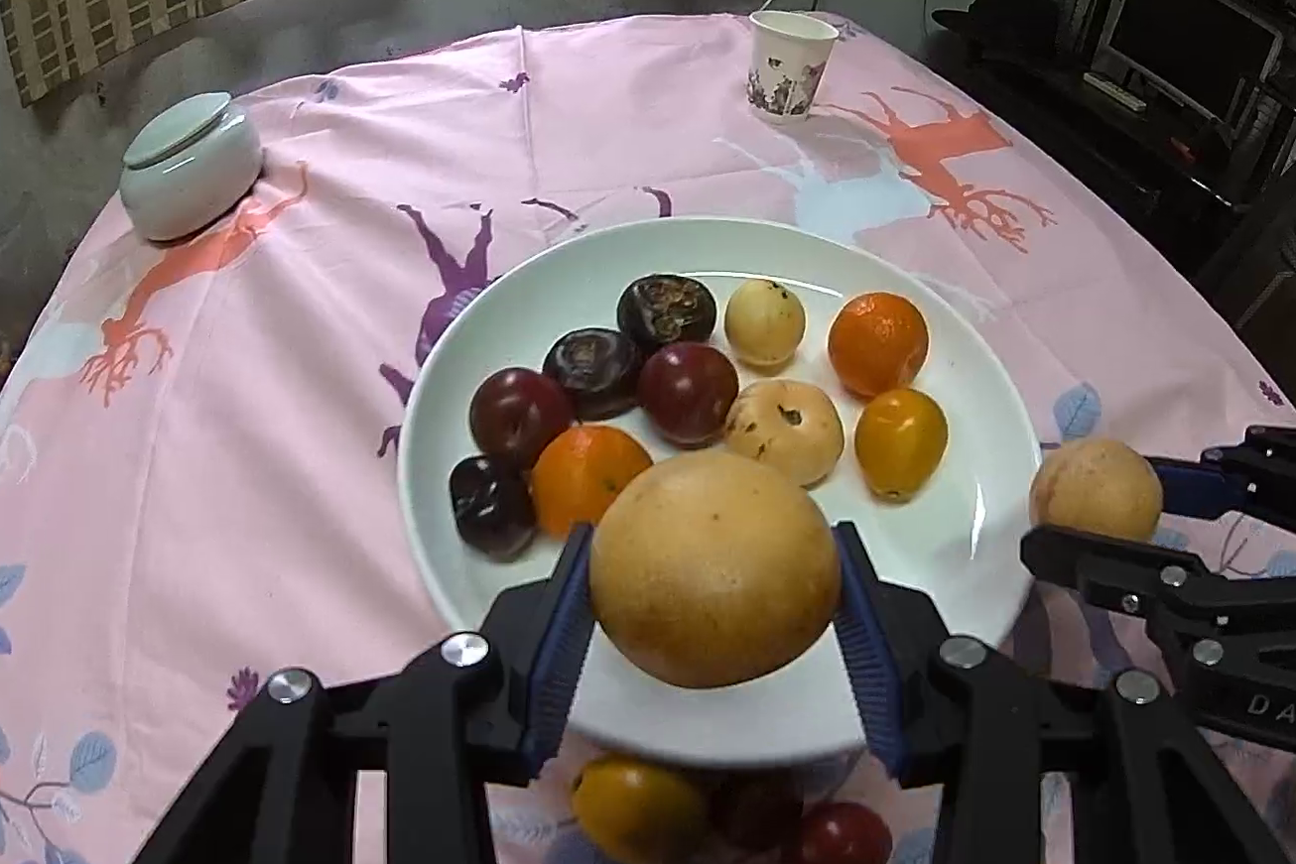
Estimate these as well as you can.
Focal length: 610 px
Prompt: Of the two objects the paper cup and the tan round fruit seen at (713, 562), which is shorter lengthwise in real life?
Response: the tan round fruit

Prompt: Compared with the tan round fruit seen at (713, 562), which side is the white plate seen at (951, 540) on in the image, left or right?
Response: right

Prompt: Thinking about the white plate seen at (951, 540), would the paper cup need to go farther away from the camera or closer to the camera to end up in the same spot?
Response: closer

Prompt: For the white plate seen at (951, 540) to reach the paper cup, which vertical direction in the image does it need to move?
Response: up

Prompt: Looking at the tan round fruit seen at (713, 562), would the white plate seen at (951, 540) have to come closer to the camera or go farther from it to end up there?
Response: closer

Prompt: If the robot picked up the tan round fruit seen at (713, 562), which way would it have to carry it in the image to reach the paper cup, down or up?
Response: up

